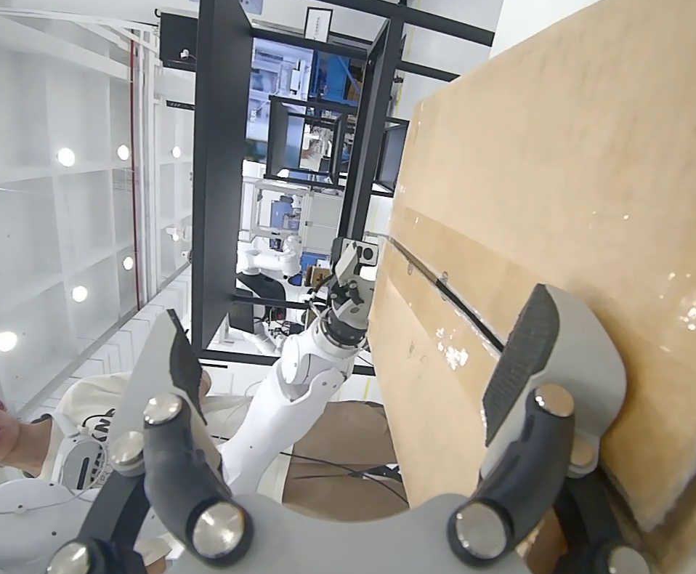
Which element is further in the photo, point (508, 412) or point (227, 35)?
point (227, 35)

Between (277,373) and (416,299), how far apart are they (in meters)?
0.375

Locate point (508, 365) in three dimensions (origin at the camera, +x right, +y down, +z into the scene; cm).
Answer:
(3.9, 2.0, 8.7)

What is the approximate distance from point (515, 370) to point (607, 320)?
0.085 feet

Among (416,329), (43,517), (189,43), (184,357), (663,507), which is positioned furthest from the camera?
(189,43)

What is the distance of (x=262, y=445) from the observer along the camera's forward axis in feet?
1.832

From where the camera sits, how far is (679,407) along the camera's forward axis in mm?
63

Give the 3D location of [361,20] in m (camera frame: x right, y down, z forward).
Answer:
(0.098, -2.468, 3.119)

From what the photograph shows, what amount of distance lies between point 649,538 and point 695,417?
0.031 m

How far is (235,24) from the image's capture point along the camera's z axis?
0.728m

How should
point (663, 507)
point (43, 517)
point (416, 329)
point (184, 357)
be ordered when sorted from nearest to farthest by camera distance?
point (663, 507) < point (184, 357) < point (416, 329) < point (43, 517)

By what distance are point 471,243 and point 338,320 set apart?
0.305 metres

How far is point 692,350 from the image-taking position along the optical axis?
0.061 metres

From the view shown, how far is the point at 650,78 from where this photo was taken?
73 millimetres

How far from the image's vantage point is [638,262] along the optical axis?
74mm

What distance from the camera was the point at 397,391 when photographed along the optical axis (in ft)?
0.816

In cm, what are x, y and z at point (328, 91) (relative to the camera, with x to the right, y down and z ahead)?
(-21.3, -181.3, 322.1)

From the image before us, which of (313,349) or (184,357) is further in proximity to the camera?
(313,349)

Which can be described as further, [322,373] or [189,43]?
[189,43]

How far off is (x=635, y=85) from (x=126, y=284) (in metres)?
6.920

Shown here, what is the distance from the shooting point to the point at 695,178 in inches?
2.42

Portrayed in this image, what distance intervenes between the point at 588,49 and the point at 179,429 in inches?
5.72

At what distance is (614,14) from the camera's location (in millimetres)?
84
